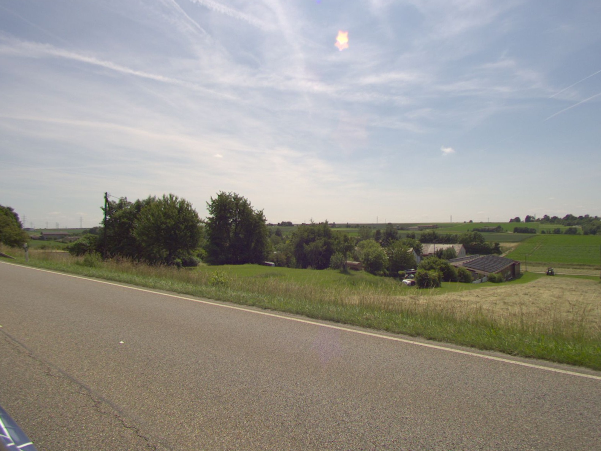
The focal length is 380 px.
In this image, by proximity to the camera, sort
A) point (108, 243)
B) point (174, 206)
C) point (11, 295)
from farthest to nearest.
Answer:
point (108, 243) → point (174, 206) → point (11, 295)

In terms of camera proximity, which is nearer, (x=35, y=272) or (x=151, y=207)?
(x=35, y=272)

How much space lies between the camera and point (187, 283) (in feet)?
45.6

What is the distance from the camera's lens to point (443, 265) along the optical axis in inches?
3093

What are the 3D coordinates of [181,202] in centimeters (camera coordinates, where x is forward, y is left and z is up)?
(4383, 1379, 256)

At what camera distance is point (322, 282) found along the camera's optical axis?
105 ft

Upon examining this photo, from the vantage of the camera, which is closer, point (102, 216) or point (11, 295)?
point (11, 295)

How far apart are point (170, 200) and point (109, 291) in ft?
114

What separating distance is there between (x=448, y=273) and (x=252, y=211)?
41430mm

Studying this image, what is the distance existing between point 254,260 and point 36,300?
61785 mm

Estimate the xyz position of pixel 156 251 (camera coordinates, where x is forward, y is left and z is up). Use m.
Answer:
(43.55, 16.60, -2.90)

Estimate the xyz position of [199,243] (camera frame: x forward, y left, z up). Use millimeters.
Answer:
(45608, 12224, -2121)

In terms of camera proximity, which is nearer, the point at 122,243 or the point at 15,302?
the point at 15,302

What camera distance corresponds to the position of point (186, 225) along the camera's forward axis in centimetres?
4294

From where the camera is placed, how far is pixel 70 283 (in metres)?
12.8

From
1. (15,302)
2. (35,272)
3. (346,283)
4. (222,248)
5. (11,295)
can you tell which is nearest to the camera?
(15,302)

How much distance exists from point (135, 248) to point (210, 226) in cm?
2206

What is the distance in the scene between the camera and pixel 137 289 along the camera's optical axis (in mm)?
11621

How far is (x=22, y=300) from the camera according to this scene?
29.3 feet

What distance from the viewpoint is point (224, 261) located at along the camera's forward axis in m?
68.8

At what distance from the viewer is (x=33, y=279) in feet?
45.8

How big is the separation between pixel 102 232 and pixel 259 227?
2547 cm

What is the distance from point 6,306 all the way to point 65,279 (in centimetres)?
653
